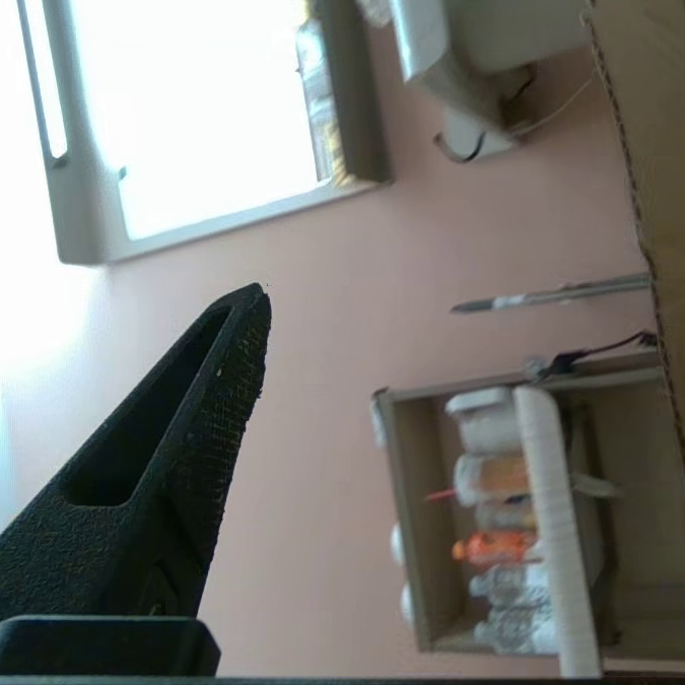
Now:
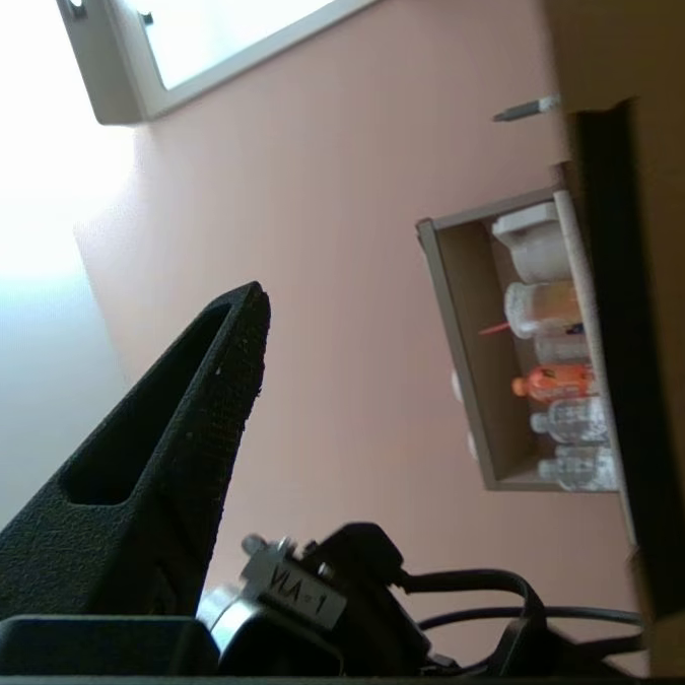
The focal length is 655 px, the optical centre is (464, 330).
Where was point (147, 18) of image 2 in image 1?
[121, 173]
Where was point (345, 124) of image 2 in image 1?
[308, 294]
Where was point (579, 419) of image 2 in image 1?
[515, 584]
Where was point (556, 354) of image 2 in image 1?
[495, 522]
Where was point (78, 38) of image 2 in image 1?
[55, 183]
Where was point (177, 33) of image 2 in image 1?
[152, 194]
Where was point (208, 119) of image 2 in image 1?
[170, 272]
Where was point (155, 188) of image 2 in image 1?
[101, 328]
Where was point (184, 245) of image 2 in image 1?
[123, 385]
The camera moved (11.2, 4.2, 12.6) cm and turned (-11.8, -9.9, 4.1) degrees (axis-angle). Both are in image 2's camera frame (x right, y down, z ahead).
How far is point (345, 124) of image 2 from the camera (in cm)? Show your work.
In image 1: (308, 294)
Lens distortion: small
Without the rotation = (308, 294) rotated by (11.8, 9.9, -4.1) degrees = (414, 165)
Parallax in x = 414 − 345 = 69 px
Pixels from centre = 414 − 464 = -50 px
Depth = (focal length × move right − pixels from centre × move ahead) / parallax = (655 × 11.2 − (-50) × 12.6) / 69 = (7336 − (-630)) / 69 = 7966 / 69 = 115.4 cm
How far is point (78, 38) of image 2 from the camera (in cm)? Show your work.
In image 1: (55, 183)
Lens distortion: small
Without the rotation = (55, 183) rotated by (11.8, 9.9, -4.1) degrees = (165, 79)
Parallax in x = 165 − 78 = 87 px
Pixels from centre = 165 − 464 = -299 px
Depth = (focal length × move right − pixels from centre × move ahead) / parallax = (655 × 11.2 − (-299) × 12.6) / 87 = (7336 − (-3767.4)) / 87 = 11103.4 / 87 = 127.6 cm
